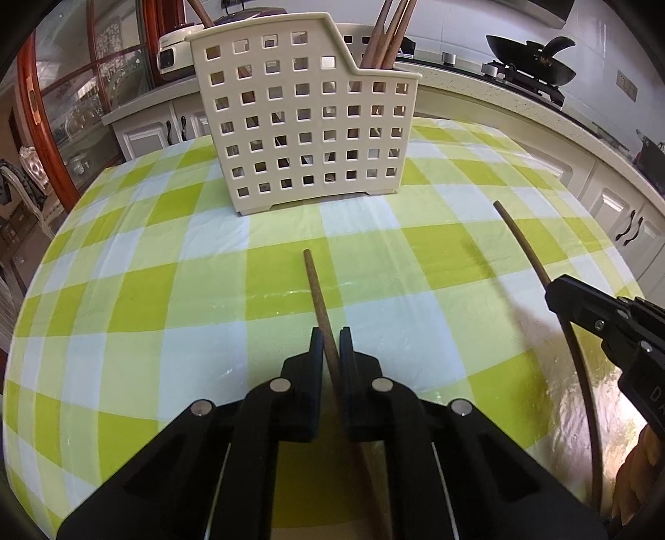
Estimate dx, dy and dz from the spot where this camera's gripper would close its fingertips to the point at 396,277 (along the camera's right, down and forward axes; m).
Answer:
(0.041, -0.032, 0.027)

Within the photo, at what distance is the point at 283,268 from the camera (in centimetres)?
16.3

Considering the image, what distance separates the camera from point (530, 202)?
22.2cm

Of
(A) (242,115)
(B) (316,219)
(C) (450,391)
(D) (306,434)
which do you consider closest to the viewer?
(D) (306,434)

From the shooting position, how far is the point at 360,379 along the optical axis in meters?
0.08

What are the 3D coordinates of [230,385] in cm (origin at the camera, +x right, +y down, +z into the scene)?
(-5.2, 5.8, 11.6)

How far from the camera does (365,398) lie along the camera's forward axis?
72 millimetres

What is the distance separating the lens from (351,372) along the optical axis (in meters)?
0.08

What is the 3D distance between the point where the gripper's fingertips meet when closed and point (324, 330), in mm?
7

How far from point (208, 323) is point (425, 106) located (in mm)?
520

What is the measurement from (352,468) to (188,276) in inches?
6.12

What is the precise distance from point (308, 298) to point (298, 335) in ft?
0.08

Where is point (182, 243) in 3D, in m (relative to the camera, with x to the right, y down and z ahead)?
(-0.120, -0.024, 0.181)

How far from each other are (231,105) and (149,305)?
14.3cm

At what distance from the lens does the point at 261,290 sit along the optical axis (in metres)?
0.15

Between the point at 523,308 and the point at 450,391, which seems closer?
the point at 450,391

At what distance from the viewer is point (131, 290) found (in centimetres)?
15.2

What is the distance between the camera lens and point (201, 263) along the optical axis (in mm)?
168

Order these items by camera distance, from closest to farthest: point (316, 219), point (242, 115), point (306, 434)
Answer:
point (306, 434), point (242, 115), point (316, 219)

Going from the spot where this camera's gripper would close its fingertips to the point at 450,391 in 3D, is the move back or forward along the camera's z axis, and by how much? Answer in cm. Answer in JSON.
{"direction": "back", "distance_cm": 1.9}

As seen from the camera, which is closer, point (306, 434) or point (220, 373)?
point (306, 434)

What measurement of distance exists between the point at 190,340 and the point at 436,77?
20.72 inches

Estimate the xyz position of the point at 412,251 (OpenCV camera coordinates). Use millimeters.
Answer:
(56, -15, 171)

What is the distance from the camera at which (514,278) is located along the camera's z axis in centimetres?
15.5

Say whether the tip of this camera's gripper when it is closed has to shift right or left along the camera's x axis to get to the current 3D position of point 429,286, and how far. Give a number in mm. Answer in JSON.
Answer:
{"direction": "right", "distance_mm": 62}

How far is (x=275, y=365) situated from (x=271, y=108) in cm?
15.2

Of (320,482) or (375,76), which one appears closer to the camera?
(320,482)
